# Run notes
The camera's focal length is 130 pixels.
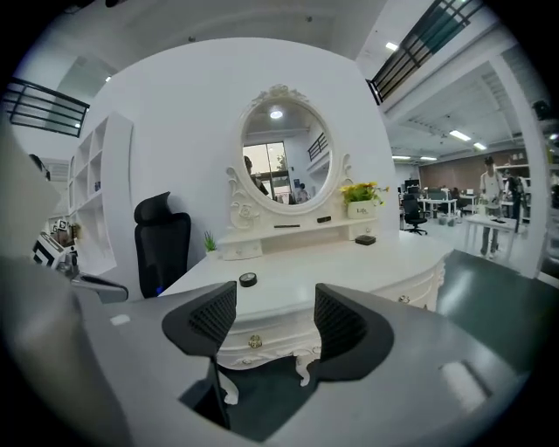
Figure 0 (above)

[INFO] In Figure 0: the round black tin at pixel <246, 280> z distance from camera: 33 cm
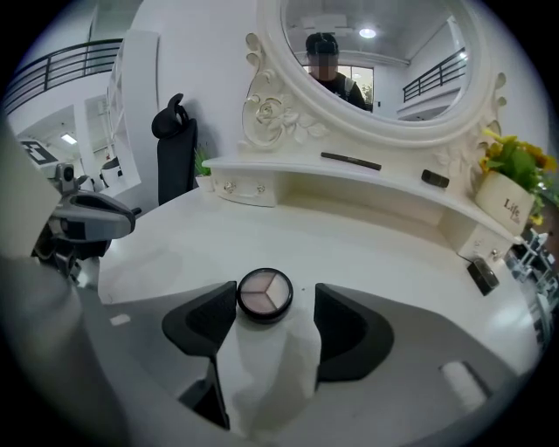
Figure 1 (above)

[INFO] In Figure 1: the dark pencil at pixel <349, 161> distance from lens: 22 cm
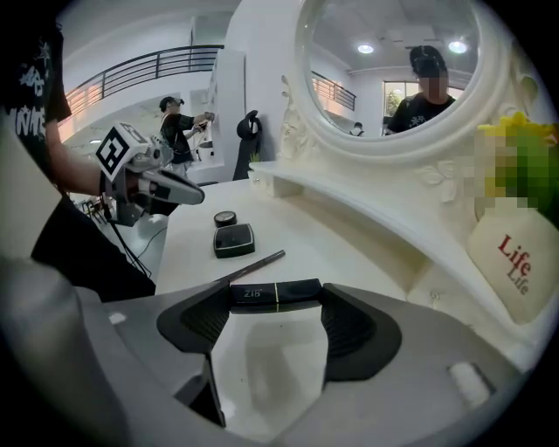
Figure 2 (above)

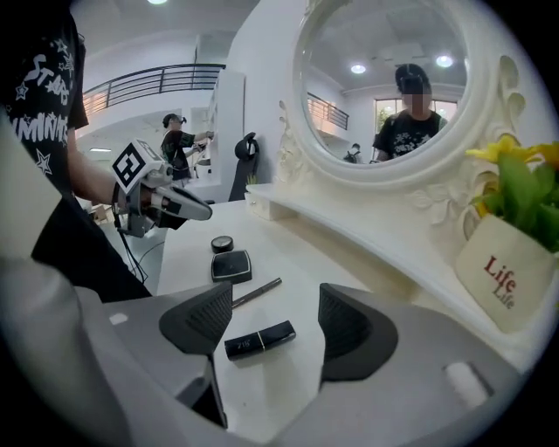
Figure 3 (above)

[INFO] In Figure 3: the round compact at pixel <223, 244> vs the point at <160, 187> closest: the point at <160, 187>
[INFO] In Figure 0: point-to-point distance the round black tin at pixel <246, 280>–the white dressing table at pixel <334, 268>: 25 cm
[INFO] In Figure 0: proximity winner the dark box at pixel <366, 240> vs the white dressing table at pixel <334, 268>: the white dressing table
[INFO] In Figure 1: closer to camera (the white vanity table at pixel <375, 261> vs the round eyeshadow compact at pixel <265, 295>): the round eyeshadow compact
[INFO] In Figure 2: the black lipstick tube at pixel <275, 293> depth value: 9 cm
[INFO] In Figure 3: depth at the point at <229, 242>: 28 cm
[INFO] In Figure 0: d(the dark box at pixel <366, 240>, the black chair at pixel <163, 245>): 102 cm
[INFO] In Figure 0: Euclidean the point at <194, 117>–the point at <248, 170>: 56 cm
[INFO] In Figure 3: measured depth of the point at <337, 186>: 30 cm
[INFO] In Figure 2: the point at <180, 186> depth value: 17 cm
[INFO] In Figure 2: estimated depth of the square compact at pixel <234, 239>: 21 cm
